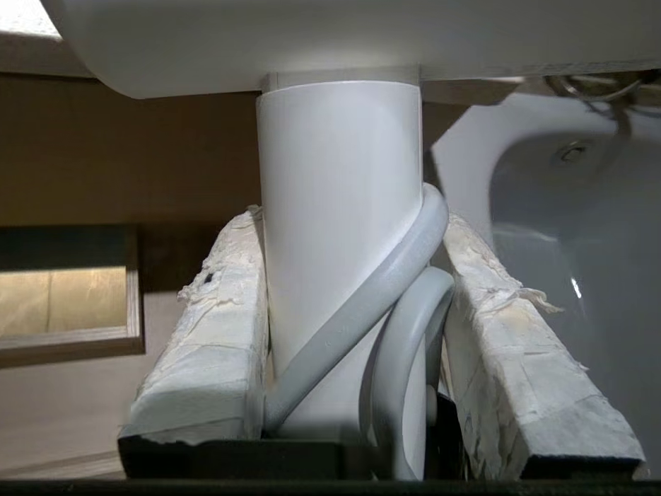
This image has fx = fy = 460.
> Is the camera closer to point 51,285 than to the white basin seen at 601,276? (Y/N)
Y
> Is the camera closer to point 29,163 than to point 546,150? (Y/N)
Y
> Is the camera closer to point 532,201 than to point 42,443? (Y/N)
N
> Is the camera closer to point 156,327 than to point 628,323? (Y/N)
Y
